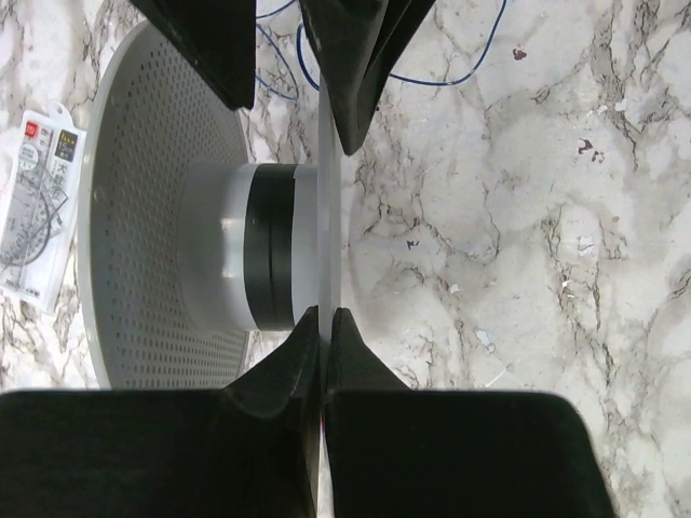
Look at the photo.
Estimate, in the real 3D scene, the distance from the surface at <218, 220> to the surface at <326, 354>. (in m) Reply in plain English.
Looks like 0.087 metres.
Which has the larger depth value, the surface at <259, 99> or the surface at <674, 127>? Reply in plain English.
The surface at <259, 99> is further away.
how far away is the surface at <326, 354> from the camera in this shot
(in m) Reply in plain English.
It's 0.106 metres away.
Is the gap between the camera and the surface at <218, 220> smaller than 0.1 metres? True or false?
False
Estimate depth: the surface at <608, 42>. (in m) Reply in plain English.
It's about 0.283 metres away.
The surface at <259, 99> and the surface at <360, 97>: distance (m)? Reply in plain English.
About 0.247 metres, straight-line.
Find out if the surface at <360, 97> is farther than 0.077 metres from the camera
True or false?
True
